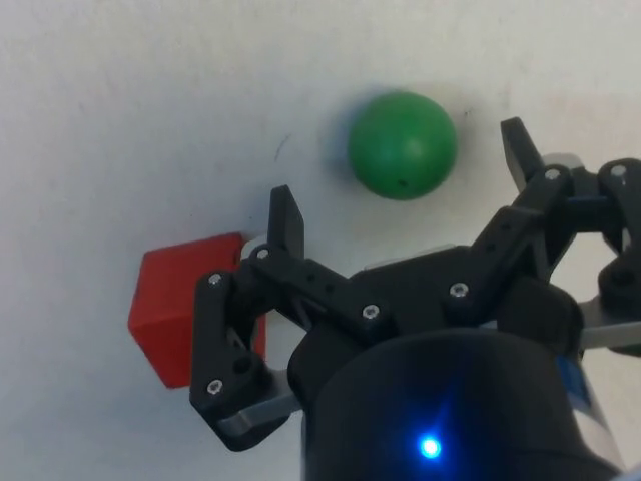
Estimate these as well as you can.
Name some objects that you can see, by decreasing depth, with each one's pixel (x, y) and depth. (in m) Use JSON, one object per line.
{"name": "red cube", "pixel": [161, 313], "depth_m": 0.267}
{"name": "green ball", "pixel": [403, 145], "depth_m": 0.230}

